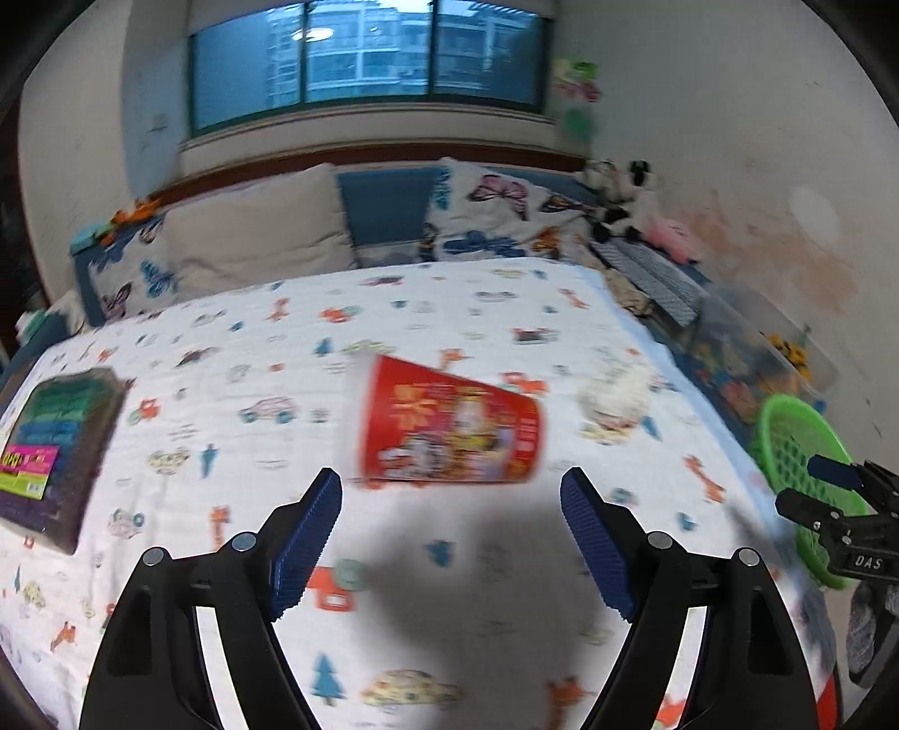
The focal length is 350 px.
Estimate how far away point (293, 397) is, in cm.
27.6
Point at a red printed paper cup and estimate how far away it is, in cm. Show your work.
Location: (450, 425)
Opposite edges: (358, 417), (542, 433)
Span in pixels = sqrt((542 - 358)**2 + (433 - 417)**2) = 185 px
True span ~ 10.4 cm
Depth = focal length * true span / span in pixels = 350 * 10.4 / 185 = 19.7 cm
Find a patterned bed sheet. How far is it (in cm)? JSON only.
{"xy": [393, 634], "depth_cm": 15.0}
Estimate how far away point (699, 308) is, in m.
0.778
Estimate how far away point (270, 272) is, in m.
0.875
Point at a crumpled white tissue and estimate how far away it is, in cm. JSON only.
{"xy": [612, 393], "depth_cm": 24.0}
